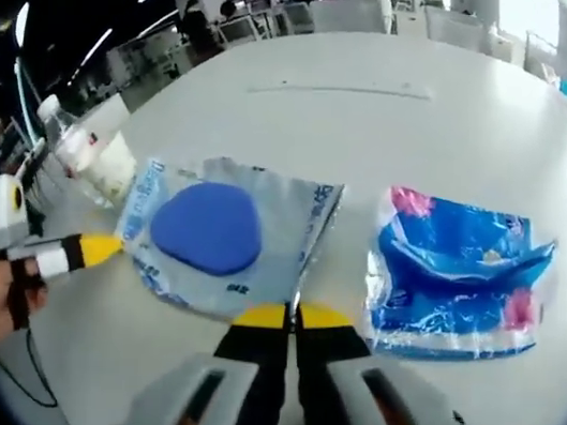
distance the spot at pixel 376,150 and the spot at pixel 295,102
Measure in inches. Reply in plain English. approx 5.9 inches
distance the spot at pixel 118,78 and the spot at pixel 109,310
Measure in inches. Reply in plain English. approx 223.7 inches
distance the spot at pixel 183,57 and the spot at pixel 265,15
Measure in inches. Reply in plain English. approx 62.1 inches
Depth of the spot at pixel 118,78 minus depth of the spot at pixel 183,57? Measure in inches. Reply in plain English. I'd say 17.3 inches.
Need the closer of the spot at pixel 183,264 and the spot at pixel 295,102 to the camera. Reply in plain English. The spot at pixel 183,264 is the nearer one.
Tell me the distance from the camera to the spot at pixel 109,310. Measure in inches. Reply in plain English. 5.8 inches from the camera.
